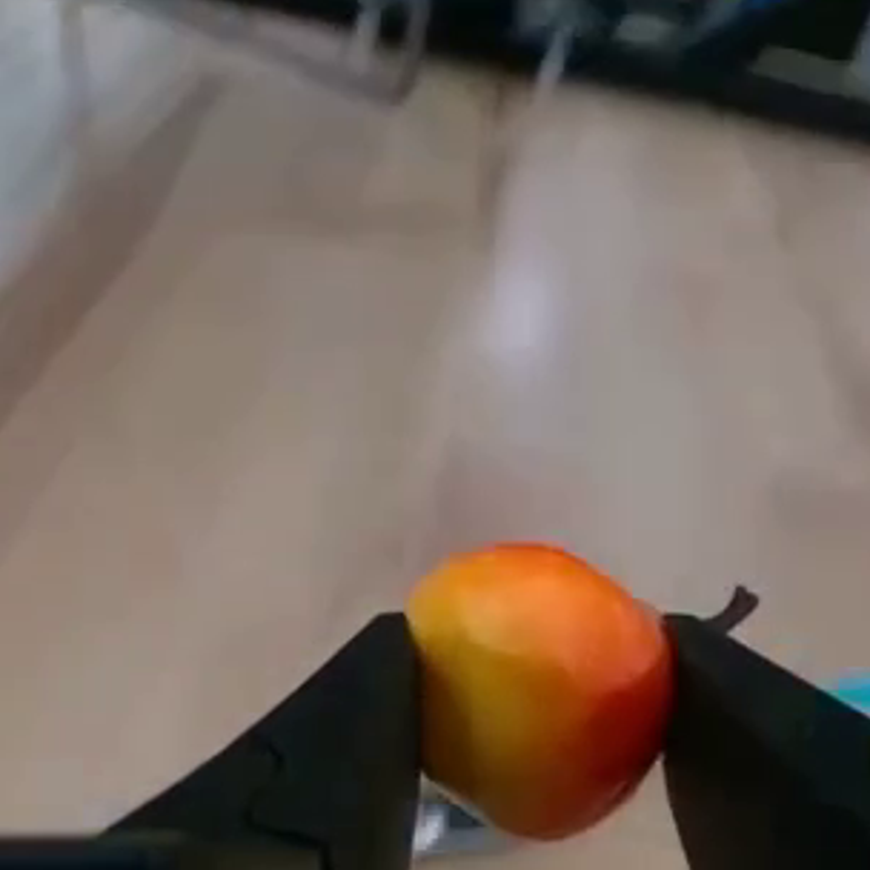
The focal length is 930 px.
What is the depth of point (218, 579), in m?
0.206
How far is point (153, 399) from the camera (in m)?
0.249
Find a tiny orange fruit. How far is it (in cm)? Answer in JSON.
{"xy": [533, 691], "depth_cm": 8.8}
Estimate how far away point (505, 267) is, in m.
0.350
